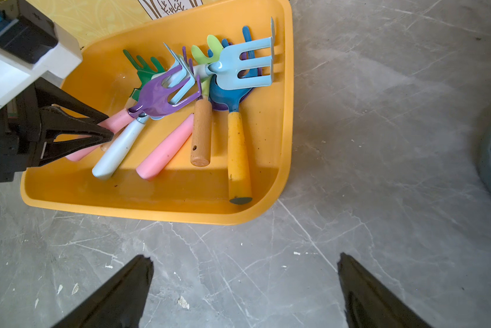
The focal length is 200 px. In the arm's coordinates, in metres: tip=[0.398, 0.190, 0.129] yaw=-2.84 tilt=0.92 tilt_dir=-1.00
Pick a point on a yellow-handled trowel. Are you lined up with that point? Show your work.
Yellow-handled trowel: at (237, 158)
Spot straight below the gripper: (276, 255)
Gap right in the picture ~ -0.030 m
Gap up in the picture ~ 0.088 m
Picture right, in the arm's axes = (cos(yaw), sin(yaw)) = (cos(-2.84), sin(-2.84)) = (-0.955, -0.297)
Picture up, in the arm's axes = (-sin(yaw), cos(yaw)) = (0.297, -0.955)
Move = gap right * picture right + gap up * picture up = -0.030 * (-0.955, -0.297) + 0.088 * (0.297, -0.955) = (0.055, -0.075) m
Goal = tip + move = (0.398, 0.190) + (0.055, -0.075) = (0.453, 0.115) m
Length of the move = sqrt(0.055**2 + (-0.075)**2) = 0.093 m
Lined up (within 0.02 m)? 0.093 >= 0.02, so no
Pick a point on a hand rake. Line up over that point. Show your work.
Hand rake: at (161, 97)
Spot straight below the gripper: (276, 255)
Gap right in the picture ~ -0.127 m
Gap up in the picture ~ 0.169 m
Picture right, in the arm's axes = (cos(yaw), sin(yaw)) = (cos(-2.84), sin(-2.84)) = (-0.955, -0.297)
Picture up, in the arm's axes = (-sin(yaw), cos(yaw)) = (0.297, -0.955)
Move = gap right * picture right + gap up * picture up = -0.127 * (-0.955, -0.297) + 0.169 * (0.297, -0.955) = (0.171, -0.124) m
Goal = tip + move = (0.398, 0.190) + (0.171, -0.124) = (0.569, 0.066) m
Length of the move = sqrt(0.171**2 + (-0.124)**2) = 0.211 m
Lined up before the move (within 0.02 m)? 0.211 >= 0.02, so no
